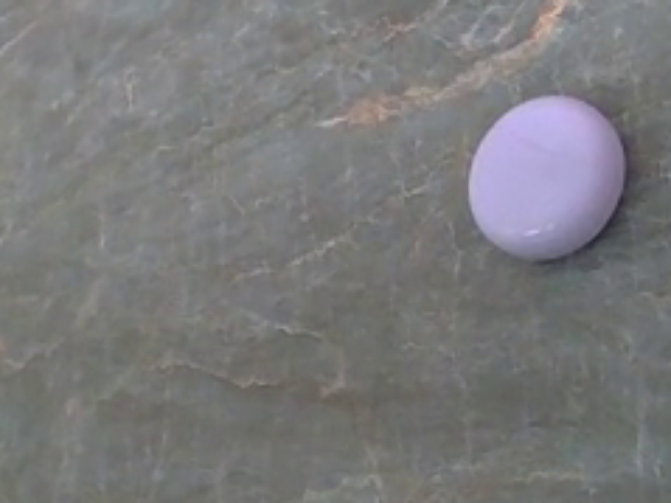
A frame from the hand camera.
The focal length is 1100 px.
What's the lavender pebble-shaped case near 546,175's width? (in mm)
Around 47 millimeters
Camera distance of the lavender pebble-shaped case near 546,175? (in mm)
Around 318 millimeters
